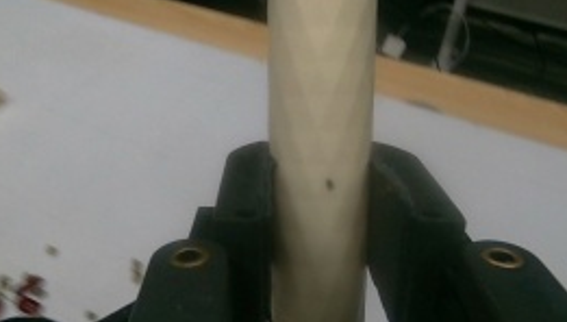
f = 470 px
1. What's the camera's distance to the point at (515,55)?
~70.1 inches
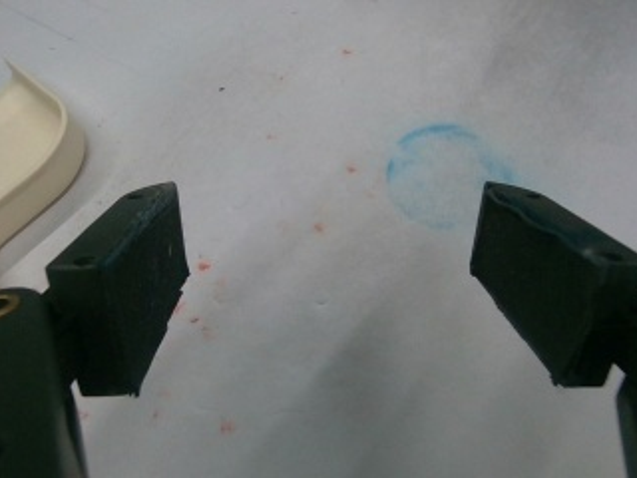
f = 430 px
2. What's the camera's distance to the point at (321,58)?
~8.3 inches
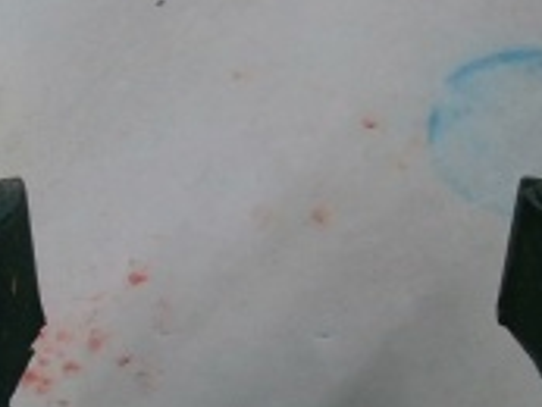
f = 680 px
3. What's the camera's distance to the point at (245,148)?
~7.0 inches
